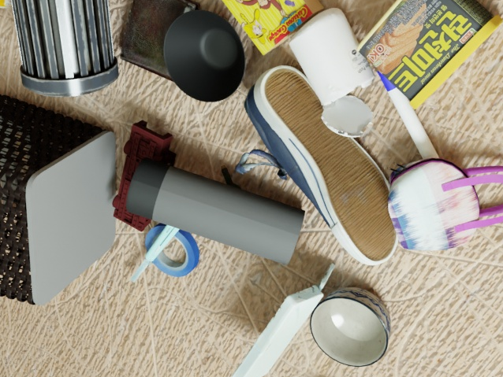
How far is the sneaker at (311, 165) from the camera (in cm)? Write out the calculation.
Edge pixels: (259, 77), (394, 251)
Physical size across the line of sight ≈ 29.6 cm
Size in pixels = √((394 - 259)² + (251 - 77)²) = 220 px
Focal length ≈ 720 px
Distance = focal length × physical size / size in pixels = 720 × 29.6 / 220 = 96.9 cm
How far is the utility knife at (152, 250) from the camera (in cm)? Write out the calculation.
Edge pixels: (173, 226), (131, 282)
Physical size across the line of sight ≈ 11.3 cm
Size in pixels = √((173 - 131)² + (282 - 226)²) = 70 px
Distance = focal length × physical size / size in pixels = 720 × 11.3 / 70 = 116.2 cm
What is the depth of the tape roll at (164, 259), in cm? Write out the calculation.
Edge pixels: (146, 250), (199, 250)
Physical size across the line of sight ≈ 8.6 cm
Size in pixels = 199 - 146 = 53 px
Distance = focal length × physical size / size in pixels = 720 × 8.6 / 53 = 116.8 cm
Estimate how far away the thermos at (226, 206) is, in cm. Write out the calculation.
Edge pixels: (130, 182), (298, 238)
Physical size across the line of sight ≈ 25.1 cm
Size in pixels = √((298 - 130)² + (238 - 182)²) = 177 px
Distance = focal length × physical size / size in pixels = 720 × 25.1 / 177 = 102.1 cm
